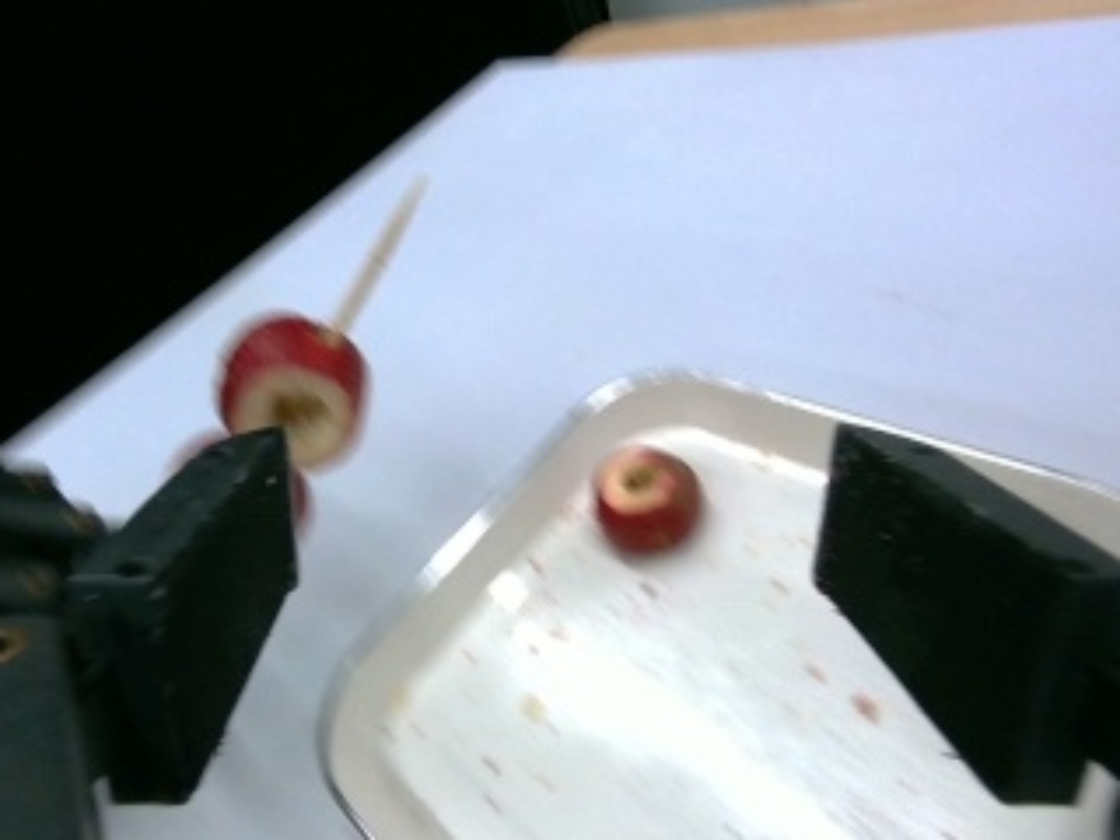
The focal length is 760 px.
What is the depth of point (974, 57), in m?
0.315
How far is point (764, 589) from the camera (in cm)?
18.6
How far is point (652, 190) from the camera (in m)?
0.349
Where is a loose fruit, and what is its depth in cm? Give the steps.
Position in the image: (649, 495)
Edges: (642, 445), (654, 552)
Apparent size = √((654 - 642)² + (552 - 445)²) = 108 px
Real size ≈ 3.0 cm
Depth = focal length × real size / apparent size = 760 × 3.0 / 108 = 21.1 cm
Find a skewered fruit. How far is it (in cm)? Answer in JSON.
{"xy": [292, 383], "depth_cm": 14.8}
